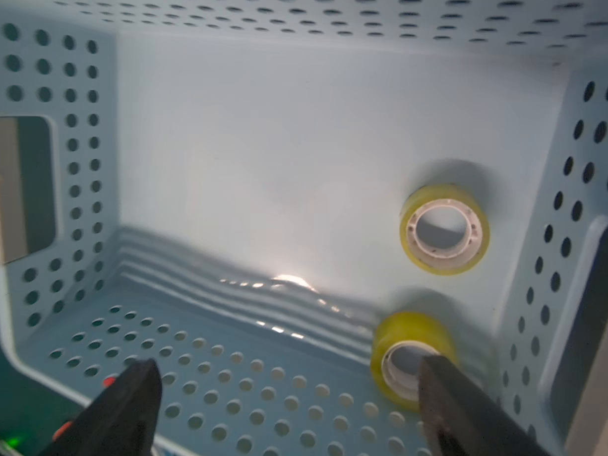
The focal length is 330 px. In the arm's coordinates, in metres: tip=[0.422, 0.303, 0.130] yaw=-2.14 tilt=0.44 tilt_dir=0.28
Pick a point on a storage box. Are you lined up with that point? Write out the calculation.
Storage box: pixel (48, 65)
Spot straight below the gripper: (346, 254)
Offset right in the picture ≈ -0.167 m
Offset up in the picture ≈ 0.102 m
Picture right, in the arm's axes = (cos(yaw), sin(yaw)) = (cos(-2.14), sin(-2.14)) = (-0.539, -0.842)
Picture up, in the arm's axes = (-sin(yaw), cos(yaw)) = (0.842, -0.539)
Move = offset right × picture right + offset up × picture up = -0.167 × (-0.539, -0.842) + 0.102 × (0.842, -0.539) = (0.176, 0.086) m
Goal = tip + move = (0.422, 0.303) + (0.176, 0.086) = (0.598, 0.389) m
Length of the move = √(0.176² + 0.086²) = 0.196 m
Lined up (within 0.02 m)? 0.196 ≥ 0.02, so no
